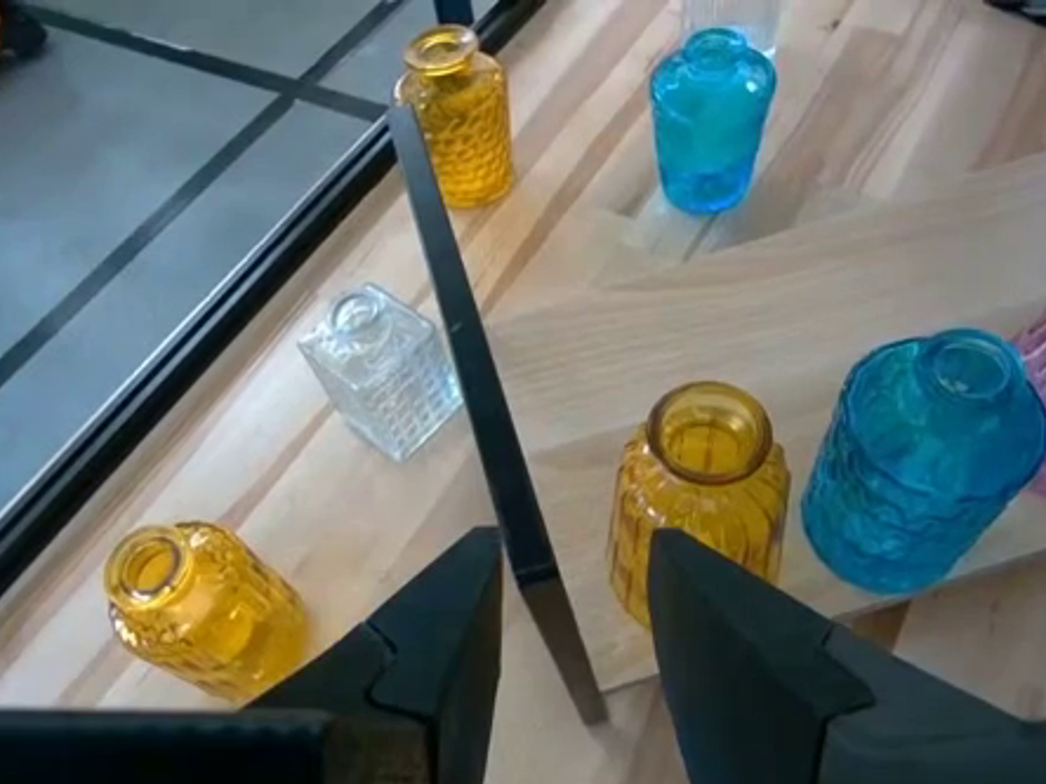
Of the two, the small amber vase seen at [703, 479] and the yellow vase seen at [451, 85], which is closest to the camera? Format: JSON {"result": "small amber vase"}
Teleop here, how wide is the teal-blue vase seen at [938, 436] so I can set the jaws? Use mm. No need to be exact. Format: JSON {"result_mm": 62}
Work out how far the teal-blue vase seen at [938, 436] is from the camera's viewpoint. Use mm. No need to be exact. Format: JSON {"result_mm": 229}
